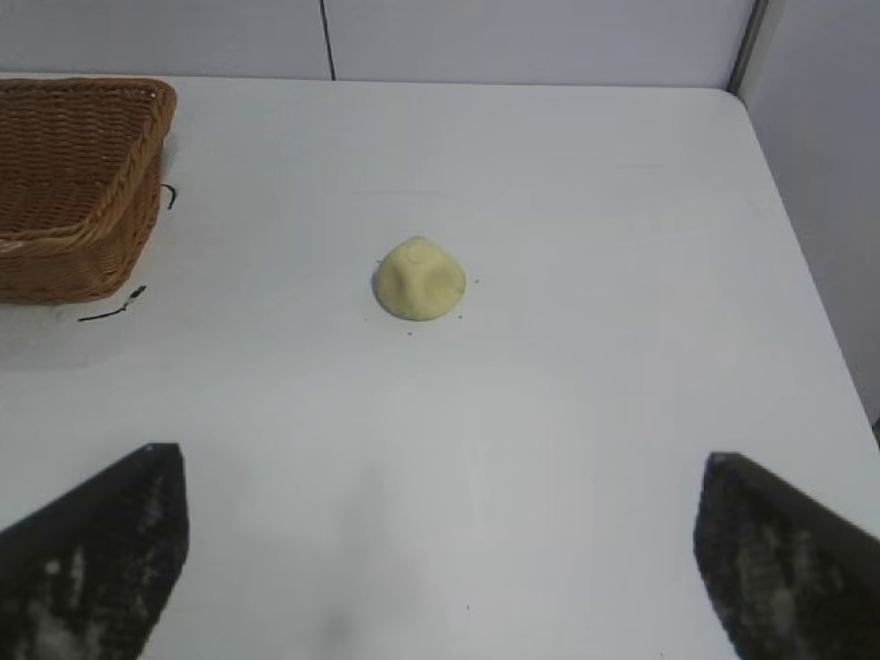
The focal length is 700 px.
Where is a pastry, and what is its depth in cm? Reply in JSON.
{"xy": [422, 279], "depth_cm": 46.5}
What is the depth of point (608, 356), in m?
0.460
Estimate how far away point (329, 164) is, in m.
0.604
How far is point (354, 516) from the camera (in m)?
0.391
